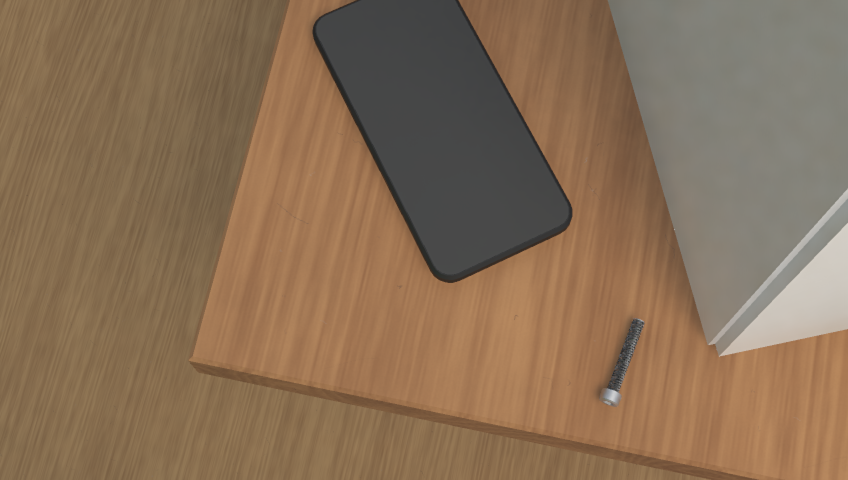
Tell me the depth offset from the phone at (442, 132) to point (330, 466). 2.1ft
Tell me the depth offset from the bolt at (622, 365) to point (277, 23). 2.7ft
Which is more close to camera, point (468, 470) or point (266, 172)? Point (266, 172)
How far does the camera sit from point (205, 37)? 4.6ft
